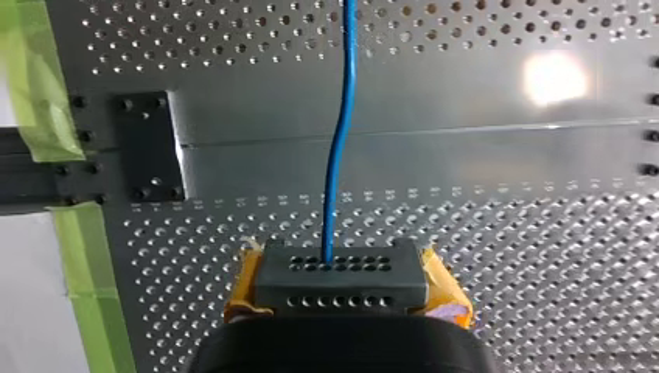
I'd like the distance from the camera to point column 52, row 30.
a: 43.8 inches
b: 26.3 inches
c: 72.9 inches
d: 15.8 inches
d
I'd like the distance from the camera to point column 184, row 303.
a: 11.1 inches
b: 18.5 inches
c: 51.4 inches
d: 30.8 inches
b
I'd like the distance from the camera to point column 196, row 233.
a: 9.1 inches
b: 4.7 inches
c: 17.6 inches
c
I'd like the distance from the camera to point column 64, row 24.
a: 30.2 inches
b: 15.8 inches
b
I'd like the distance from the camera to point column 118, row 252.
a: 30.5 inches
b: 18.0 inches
b
